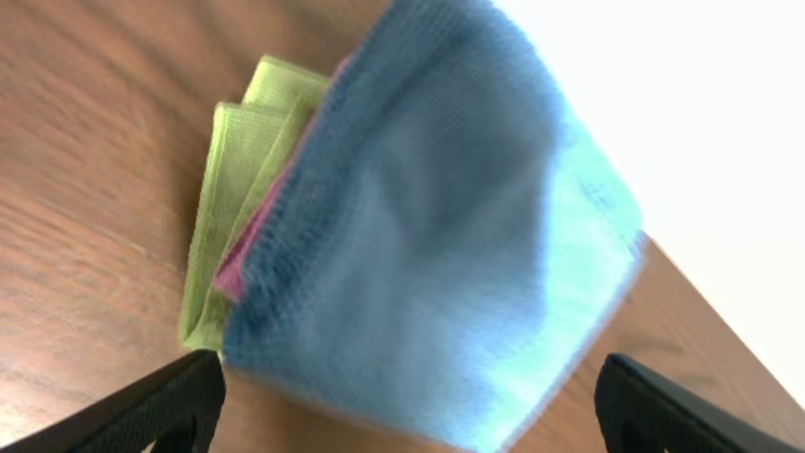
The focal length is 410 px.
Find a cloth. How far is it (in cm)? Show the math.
Pixel: (258, 126)
Opposite edges: (180, 324), (285, 63)
Size in pixels = √((285 - 180)² + (324 - 63)²) = 281 px
True size ≈ 12.8 cm
Depth = focal length · true size / size in pixels = 410 · 12.8 / 281 = 18.7 cm
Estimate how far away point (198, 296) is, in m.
0.168
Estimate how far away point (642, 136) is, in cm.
30.1
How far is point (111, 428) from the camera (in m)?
0.061
